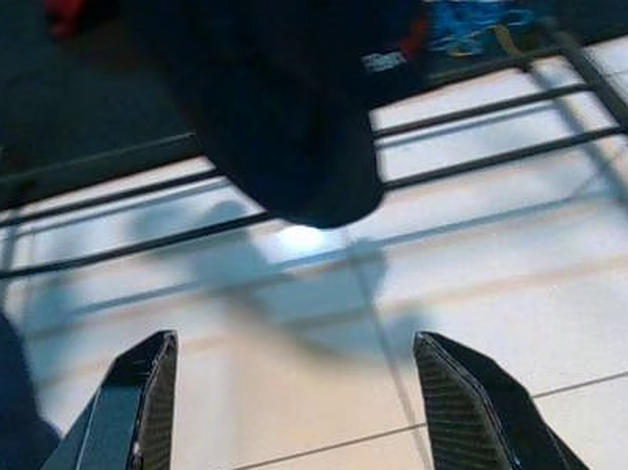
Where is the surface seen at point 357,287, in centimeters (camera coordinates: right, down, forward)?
(6.2, 7.6, 93.4)

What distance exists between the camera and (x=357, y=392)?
83.2 centimetres

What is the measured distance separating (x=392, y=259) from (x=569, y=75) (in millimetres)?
500

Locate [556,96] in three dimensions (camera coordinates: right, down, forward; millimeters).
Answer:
(371, -213, 1036)

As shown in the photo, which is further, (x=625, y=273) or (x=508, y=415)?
(x=625, y=273)

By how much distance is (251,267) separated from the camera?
0.976 meters

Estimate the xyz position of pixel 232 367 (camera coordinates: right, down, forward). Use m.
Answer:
(-0.114, 0.184, 0.870)

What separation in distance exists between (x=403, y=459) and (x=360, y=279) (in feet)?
0.883

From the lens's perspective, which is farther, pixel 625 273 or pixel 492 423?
pixel 625 273

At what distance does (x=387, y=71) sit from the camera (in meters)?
0.528

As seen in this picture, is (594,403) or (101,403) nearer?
(101,403)

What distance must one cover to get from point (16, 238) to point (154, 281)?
0.302 m

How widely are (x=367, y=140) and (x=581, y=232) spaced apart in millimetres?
456

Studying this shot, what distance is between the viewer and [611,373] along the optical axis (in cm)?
82.6

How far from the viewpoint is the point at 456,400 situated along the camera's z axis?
96 millimetres

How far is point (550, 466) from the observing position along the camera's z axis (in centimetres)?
7.8

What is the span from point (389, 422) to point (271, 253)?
322mm

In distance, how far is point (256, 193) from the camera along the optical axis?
72.2 cm

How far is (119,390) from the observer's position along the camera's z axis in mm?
86

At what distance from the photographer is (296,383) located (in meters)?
0.847

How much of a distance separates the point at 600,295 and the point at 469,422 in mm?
882
